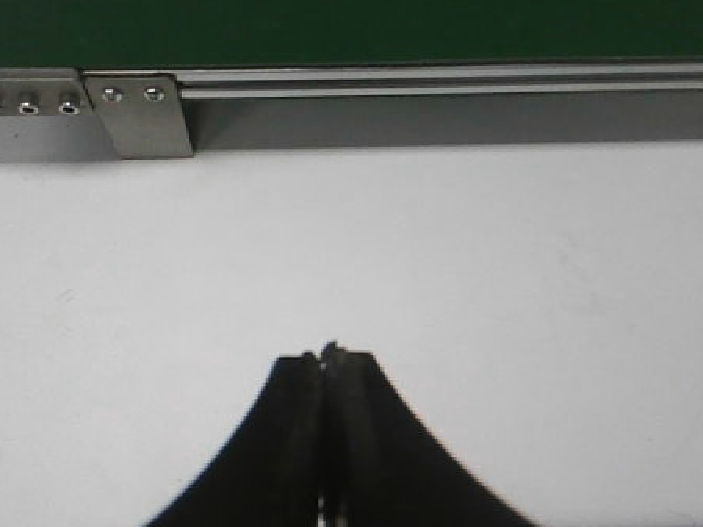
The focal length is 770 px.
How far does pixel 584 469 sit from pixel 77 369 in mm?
210

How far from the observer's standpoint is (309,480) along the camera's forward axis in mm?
94

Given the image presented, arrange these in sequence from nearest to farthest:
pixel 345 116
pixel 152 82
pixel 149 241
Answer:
pixel 152 82 → pixel 149 241 → pixel 345 116

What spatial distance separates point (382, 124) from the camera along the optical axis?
359mm

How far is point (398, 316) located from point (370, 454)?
243mm

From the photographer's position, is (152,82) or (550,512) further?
(550,512)

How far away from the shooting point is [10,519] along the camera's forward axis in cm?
29.6

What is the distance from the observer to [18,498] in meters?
0.298

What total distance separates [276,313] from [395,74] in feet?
0.368

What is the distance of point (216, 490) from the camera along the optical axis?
8.0 centimetres

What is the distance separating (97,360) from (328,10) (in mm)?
170

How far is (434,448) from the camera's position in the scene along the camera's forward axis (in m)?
0.091

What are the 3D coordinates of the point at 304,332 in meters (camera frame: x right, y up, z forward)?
(-0.020, -0.029, 0.326)

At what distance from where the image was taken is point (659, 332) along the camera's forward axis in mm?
338

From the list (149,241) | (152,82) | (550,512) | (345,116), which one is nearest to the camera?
(152,82)

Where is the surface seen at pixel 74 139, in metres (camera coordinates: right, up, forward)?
(-0.126, 0.056, 0.344)

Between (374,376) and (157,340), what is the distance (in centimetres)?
22.2

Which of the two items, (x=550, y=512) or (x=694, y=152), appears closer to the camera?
(x=550, y=512)

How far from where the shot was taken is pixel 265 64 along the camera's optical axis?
285 millimetres

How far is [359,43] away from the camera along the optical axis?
11.44 inches

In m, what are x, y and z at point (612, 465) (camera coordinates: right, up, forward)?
(0.105, -0.081, 0.320)

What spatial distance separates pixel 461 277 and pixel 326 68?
0.111 meters

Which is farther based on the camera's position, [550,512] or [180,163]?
[180,163]
